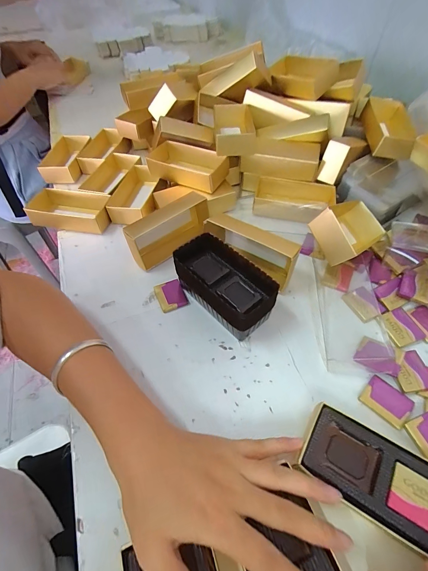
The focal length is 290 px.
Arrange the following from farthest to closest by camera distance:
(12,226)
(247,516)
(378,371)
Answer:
1. (12,226)
2. (378,371)
3. (247,516)

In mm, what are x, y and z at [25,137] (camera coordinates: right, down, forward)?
(-523, -410, 796)

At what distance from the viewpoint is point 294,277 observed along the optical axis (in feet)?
1.20

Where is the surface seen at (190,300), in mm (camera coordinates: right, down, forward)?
(-28, 19, 349)

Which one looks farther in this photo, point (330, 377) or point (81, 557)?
point (330, 377)

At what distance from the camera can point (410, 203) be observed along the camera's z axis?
422 mm

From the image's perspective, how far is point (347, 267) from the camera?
1.191 ft

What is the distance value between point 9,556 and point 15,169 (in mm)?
873

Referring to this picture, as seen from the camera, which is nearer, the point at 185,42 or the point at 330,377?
the point at 330,377

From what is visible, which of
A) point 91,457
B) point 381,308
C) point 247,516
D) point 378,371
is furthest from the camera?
point 381,308

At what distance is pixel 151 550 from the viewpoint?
172 mm

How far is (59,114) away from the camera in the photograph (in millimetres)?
801

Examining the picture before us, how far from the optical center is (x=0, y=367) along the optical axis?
3.597ft

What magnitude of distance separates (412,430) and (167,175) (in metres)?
0.43

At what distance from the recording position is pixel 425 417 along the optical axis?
251 millimetres

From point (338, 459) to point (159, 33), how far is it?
1.31 metres

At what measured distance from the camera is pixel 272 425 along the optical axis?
10.31 inches

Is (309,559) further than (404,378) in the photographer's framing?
No

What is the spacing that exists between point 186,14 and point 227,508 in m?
1.50

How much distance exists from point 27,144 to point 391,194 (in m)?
0.91

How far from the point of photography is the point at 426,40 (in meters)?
0.57

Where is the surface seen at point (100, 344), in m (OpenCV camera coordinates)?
(-0.102, 0.053, 0.256)

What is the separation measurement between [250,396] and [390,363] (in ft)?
0.47
